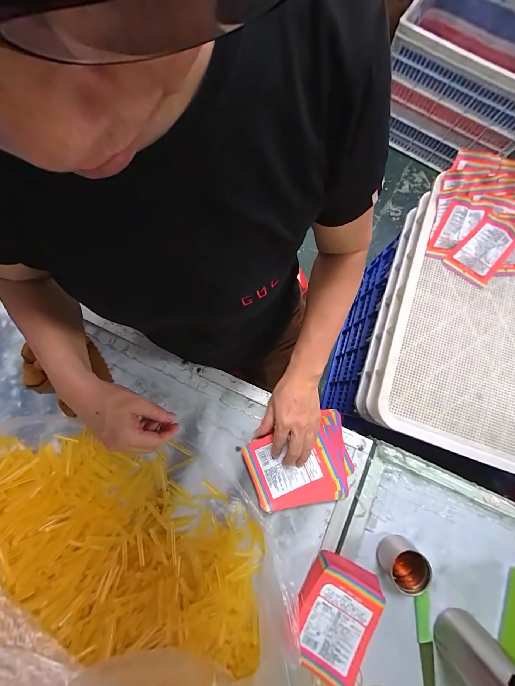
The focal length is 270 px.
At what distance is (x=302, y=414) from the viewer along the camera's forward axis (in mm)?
407

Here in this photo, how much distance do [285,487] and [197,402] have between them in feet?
0.692

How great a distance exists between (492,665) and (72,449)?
2.242ft

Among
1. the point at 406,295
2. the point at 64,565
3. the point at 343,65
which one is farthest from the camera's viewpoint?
the point at 406,295

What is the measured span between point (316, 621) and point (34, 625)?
0.392 metres

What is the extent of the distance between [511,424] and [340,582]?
1.626ft

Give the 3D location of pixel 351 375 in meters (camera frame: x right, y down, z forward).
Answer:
(0.314, 0.109, 0.890)

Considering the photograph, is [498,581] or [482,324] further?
[482,324]

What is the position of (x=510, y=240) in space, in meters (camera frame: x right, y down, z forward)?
(0.574, -0.232, 0.604)

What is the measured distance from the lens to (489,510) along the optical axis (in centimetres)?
46.3

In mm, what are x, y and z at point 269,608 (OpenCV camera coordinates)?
(15, 354, 355)

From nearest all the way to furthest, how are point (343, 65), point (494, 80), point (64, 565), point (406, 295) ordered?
1. point (343, 65)
2. point (64, 565)
3. point (406, 295)
4. point (494, 80)

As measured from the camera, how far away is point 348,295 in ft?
1.344

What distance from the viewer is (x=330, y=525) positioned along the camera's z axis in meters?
0.461

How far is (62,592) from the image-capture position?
389 millimetres

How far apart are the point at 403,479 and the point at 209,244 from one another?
0.555m

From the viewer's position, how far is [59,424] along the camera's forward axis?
0.471 meters

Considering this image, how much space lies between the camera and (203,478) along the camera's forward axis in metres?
0.462

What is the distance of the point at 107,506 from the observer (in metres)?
0.443

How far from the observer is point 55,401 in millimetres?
483

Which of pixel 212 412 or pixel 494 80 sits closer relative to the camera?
pixel 212 412

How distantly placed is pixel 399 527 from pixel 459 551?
10.3cm

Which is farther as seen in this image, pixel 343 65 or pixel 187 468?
pixel 187 468
